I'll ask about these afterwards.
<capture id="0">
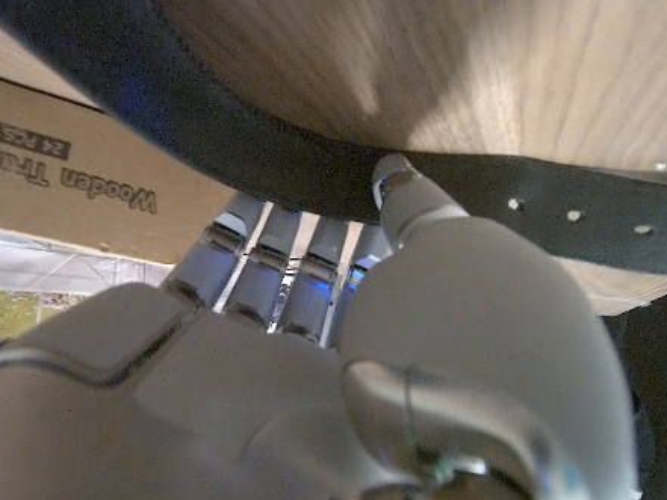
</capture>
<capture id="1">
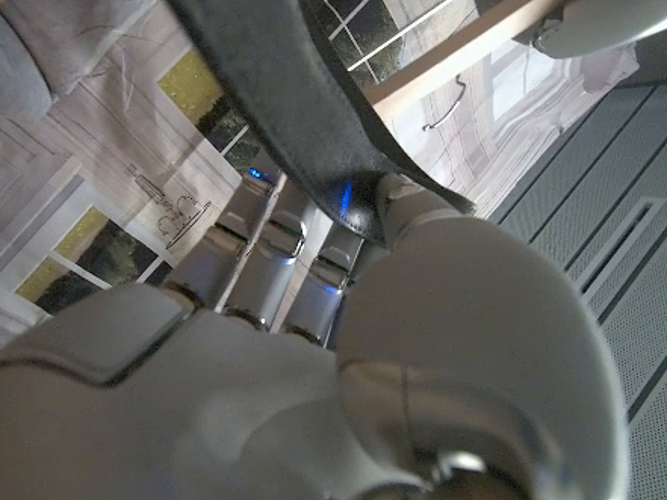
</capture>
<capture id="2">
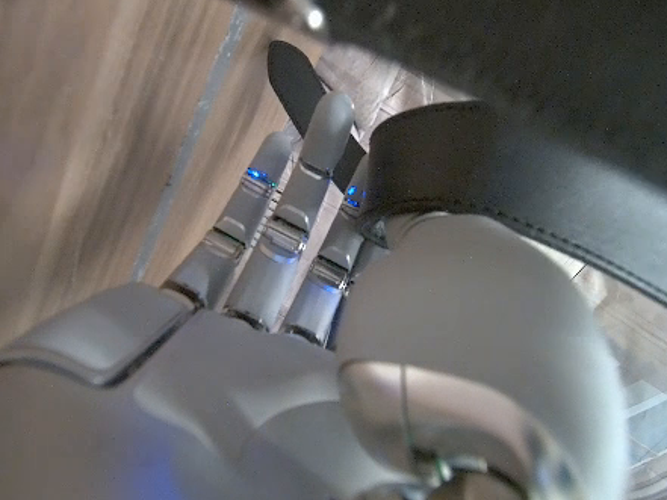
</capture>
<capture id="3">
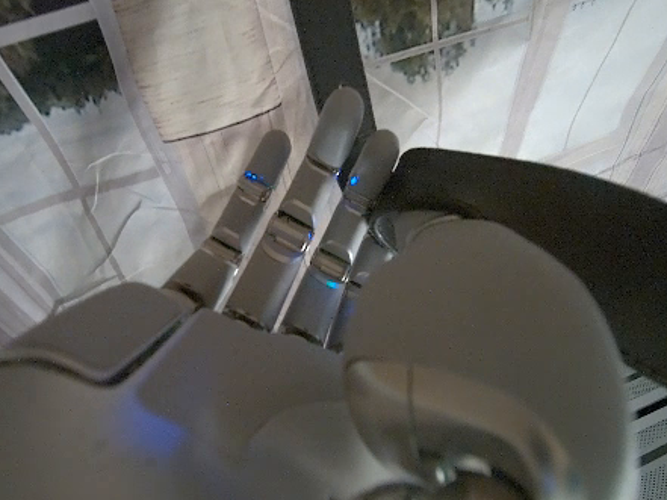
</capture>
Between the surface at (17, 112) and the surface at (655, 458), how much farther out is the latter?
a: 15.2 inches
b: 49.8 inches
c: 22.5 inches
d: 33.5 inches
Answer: d
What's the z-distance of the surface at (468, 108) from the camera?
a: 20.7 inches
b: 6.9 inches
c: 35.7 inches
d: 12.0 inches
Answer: d
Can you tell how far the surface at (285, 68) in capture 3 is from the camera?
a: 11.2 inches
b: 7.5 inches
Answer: a
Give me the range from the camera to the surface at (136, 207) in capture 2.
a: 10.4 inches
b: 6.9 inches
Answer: b
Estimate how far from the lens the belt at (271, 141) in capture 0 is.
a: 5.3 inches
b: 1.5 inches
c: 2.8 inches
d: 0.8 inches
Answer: a
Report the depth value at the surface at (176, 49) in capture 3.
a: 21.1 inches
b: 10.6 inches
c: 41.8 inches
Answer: b
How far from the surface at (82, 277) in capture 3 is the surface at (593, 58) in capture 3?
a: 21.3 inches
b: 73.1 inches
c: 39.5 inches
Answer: a
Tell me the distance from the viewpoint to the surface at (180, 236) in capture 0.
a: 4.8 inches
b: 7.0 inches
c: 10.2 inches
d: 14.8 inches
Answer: b
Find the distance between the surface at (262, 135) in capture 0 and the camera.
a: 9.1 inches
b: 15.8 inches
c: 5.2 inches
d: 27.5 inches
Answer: c
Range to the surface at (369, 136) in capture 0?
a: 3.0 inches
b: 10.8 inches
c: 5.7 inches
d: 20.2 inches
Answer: c
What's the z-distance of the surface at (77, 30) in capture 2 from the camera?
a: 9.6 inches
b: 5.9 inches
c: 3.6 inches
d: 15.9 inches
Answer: c
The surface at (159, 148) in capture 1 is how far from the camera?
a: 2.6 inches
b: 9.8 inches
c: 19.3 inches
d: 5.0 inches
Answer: c
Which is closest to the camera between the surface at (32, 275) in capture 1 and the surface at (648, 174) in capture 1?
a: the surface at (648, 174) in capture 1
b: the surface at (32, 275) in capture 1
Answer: b
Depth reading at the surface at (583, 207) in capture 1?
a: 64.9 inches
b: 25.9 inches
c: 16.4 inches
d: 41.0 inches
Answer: a
